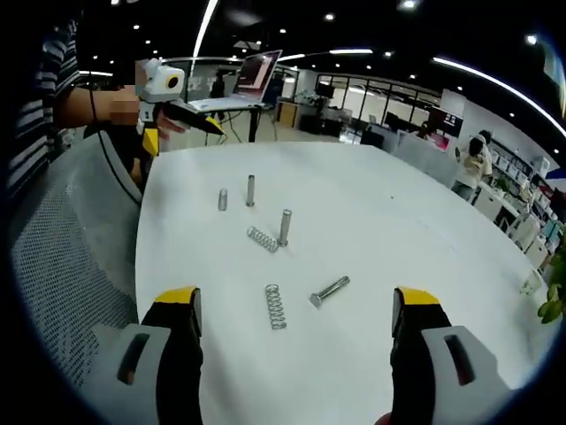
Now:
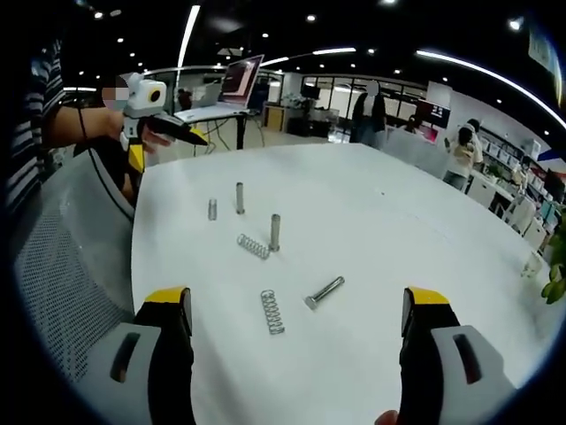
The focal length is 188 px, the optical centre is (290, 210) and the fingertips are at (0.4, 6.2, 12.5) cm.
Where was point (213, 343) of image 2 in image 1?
[214, 335]
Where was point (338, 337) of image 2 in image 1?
[339, 337]
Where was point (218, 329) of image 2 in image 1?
[220, 322]
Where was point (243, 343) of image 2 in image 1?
[244, 336]
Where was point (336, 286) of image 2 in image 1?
[342, 285]
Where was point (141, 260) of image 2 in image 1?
[147, 247]
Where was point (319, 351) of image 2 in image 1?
[319, 350]
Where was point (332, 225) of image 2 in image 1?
[340, 224]
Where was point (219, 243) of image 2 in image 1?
[228, 233]
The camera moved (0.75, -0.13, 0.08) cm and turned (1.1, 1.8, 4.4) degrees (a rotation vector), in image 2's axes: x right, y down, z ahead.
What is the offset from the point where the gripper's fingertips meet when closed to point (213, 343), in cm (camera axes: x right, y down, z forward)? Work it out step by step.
In image 1: (214, 335)
Lens distortion: too large to triangulate
Depth by eye ≈ 14.3 cm
Right of the camera ≈ -7.8 cm
Down from the camera ≈ 13.5 cm
From the fingertips = (right, down, depth) - fingertips = (-7.8, 13.5, 14.3) - (0.4, 6.2, 12.5) = (-8.2, 7.3, 1.8) cm
Would the fingertips close on that exact spot? no
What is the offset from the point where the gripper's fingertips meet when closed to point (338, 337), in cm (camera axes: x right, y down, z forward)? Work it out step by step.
In image 1: (339, 337)
Lens distortion: too large to triangulate
Depth by eye ≈ 16.2 cm
Right of the camera ≈ 5.1 cm
Down from the camera ≈ 13.6 cm
From the fingertips = (right, down, depth) - fingertips = (5.1, 13.6, 16.2) - (0.4, 6.2, 12.5) = (4.7, 7.4, 3.7) cm
Would the fingertips close on that exact spot? no
